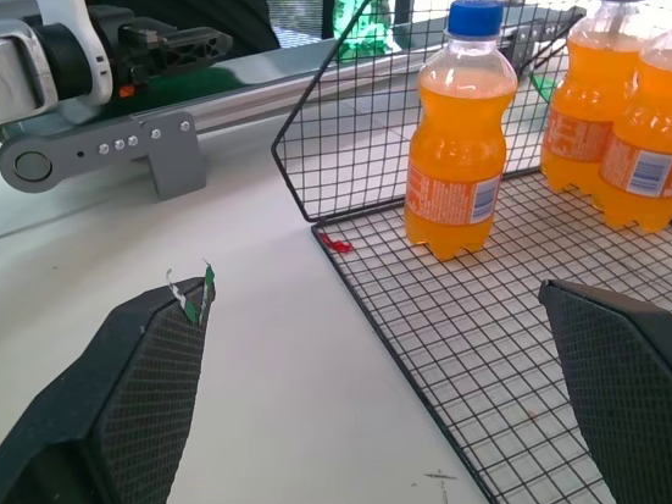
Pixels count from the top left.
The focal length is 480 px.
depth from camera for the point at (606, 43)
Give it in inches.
It's roughly 13.3 in from the lens.
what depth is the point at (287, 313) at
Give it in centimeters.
That's 29.9 cm.
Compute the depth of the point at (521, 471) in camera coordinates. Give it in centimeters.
Maybe 21.5 cm.
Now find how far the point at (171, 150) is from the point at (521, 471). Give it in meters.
It comes to 0.335 m.
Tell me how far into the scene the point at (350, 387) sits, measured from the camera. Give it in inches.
Estimated at 10.0 in.
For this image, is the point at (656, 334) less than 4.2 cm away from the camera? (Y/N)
N
